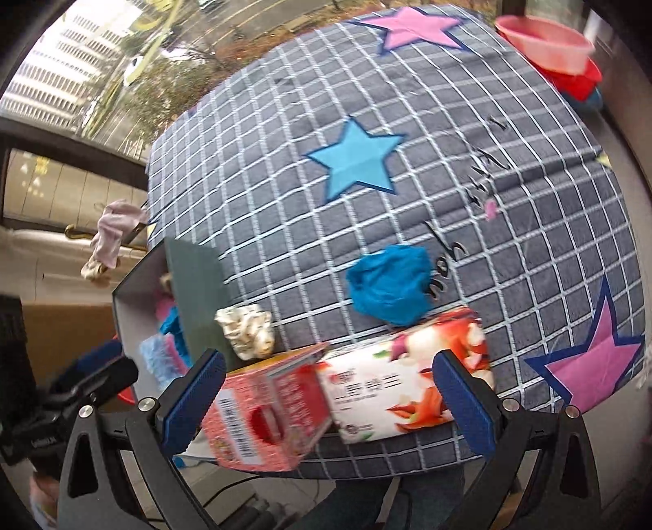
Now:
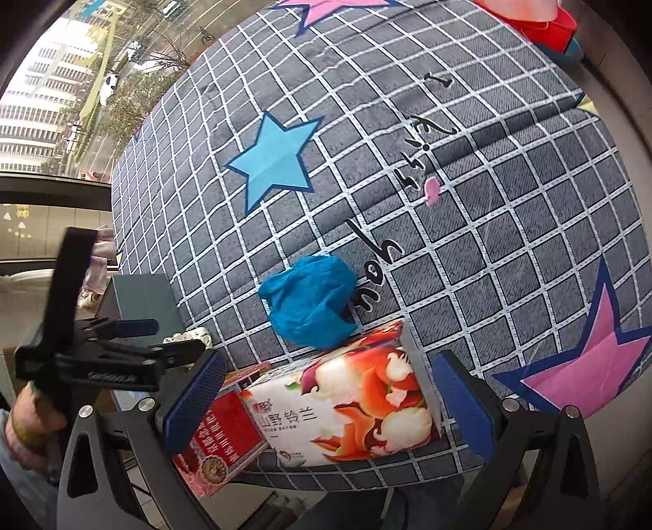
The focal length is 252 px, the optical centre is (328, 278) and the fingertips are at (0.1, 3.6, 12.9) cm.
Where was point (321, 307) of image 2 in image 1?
[413, 286]
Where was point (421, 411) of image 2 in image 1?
[488, 374]
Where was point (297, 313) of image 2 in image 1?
[391, 289]
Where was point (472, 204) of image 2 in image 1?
[517, 224]
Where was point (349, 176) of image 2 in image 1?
[428, 187]
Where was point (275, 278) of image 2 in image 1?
[372, 257]
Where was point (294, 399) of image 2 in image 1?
[381, 367]
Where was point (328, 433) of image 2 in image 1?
[406, 399]
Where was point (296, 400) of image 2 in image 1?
[383, 367]
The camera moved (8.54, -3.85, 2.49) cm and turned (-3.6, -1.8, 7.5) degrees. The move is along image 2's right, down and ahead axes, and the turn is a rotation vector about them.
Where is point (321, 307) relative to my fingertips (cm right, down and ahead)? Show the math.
Same point in image 1: (413, 286)
Lens distortion: small
Corrected for the turn = (413, 286) rotated by (3.6, 1.8, -7.5) degrees = (421, 258)
Disparity in x = 421 - 321 = 100 px
Pixels from centre = 421 - 328 = 93 px
Depth = (focal length * move right - pixels from centre * move ahead) / disparity = (252 * 8.54 - 93 * 2.49) / 100 = (2152.08 - 231.57) / 100 = 1920.51 / 100 = 19.2 cm
Right of the camera = (x - centre x) * depth / focal length = (321 - 328) * 19.2 / 252 = -0.5 cm
Down from the camera = (y - centre y) * depth / focal length = (307 - 278) * 19.2 / 252 = 2.2 cm
Offset = (right, down, depth) - fingertips = (-0.5, 2.2, 19.2) - (0.1, 3.6, 12.9) = (-0.6, -1.4, 6.3) cm
If I closed now, would that point be between the fingertips? no
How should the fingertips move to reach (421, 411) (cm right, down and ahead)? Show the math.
Same point in image 1: (488, 374)
Lens distortion: too large to triangulate
Depth ~ 14.3 cm
Right of the camera ~ 6.2 cm
Down from the camera ~ 8.9 cm
Offset = (right, down, depth) - fingertips = (6.2, 8.9, 14.3) - (0.1, 3.6, 12.9) = (6.1, 5.3, 1.4) cm
If I closed now, would that point be between the fingertips? no
